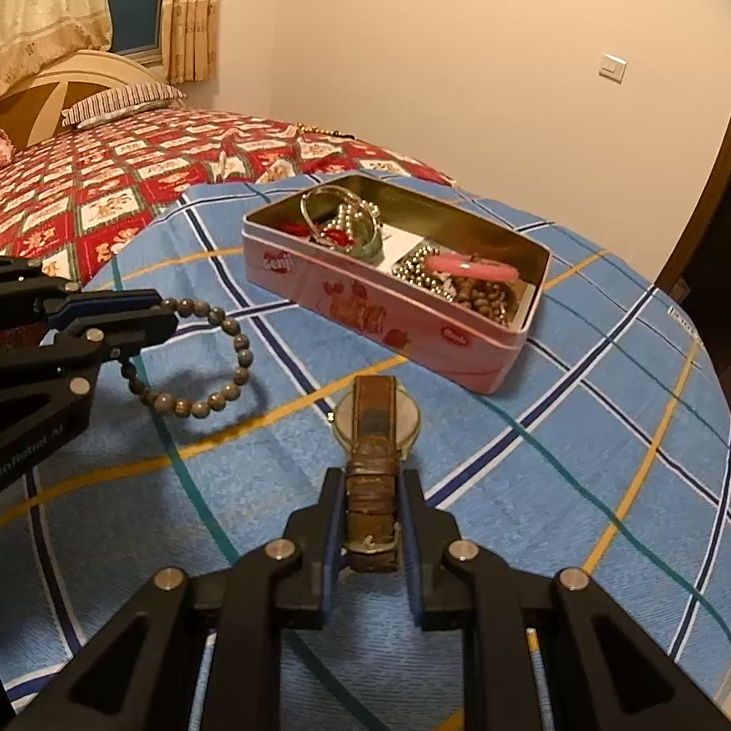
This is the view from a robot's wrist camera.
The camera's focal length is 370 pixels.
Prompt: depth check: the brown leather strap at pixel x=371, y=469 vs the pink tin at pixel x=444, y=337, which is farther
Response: the pink tin

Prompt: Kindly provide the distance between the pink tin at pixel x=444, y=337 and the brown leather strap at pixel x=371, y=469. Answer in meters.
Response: about 0.103 m

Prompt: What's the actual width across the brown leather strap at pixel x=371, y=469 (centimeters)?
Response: about 1.6 cm

